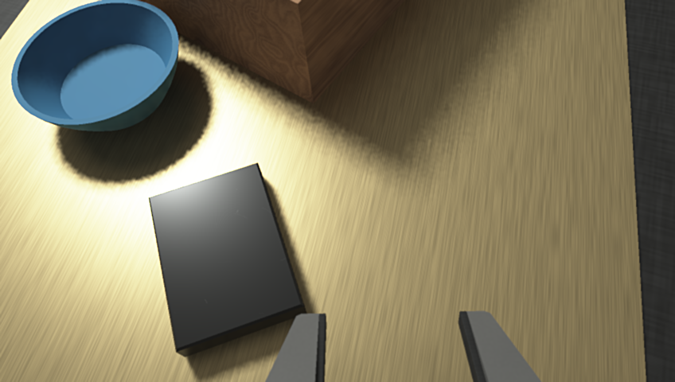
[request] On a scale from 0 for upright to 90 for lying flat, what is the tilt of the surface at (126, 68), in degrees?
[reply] 90
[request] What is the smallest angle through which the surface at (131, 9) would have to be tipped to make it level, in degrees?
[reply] 70
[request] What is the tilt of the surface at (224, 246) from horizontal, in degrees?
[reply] 0
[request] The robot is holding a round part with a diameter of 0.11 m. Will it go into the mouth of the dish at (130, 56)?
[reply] No.
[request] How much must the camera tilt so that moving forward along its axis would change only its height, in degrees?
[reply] 29
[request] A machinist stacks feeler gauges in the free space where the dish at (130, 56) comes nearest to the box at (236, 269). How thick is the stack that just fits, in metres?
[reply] 0.03
